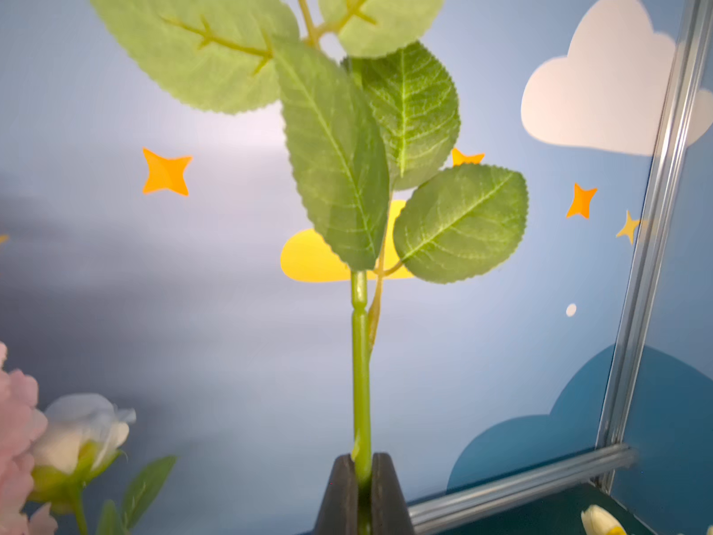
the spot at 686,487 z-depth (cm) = 51.4
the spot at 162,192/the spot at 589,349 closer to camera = spot at 162,192
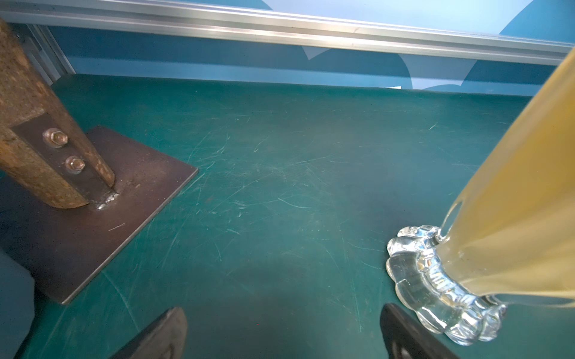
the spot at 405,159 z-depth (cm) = 26.3
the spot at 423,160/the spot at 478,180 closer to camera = spot at 478,180
